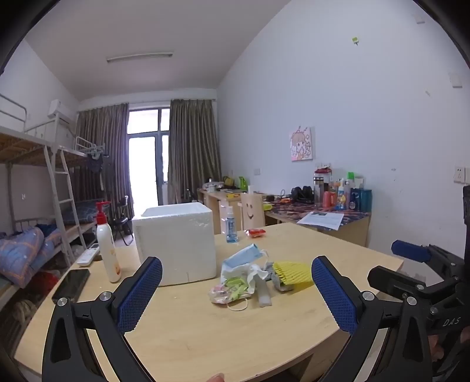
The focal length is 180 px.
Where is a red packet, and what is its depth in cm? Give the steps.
Position in the image: (255, 232)
Edge pixels: (247, 234), (265, 232)
Apparent size = √((265 - 247)² + (234 - 232)²) = 18 px
True size ≈ 6.9 cm
Distance = focal length · true size / apparent size = 180 · 6.9 / 18 = 69.0 cm
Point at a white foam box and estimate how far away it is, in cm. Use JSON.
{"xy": [176, 235], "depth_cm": 35.7}
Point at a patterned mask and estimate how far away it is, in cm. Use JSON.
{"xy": [227, 292], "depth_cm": 30.5}
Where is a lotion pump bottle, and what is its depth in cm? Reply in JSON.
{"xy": [107, 246], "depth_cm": 34.0}
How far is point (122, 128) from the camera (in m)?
3.057
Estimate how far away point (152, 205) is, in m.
3.692
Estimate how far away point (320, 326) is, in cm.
22.1
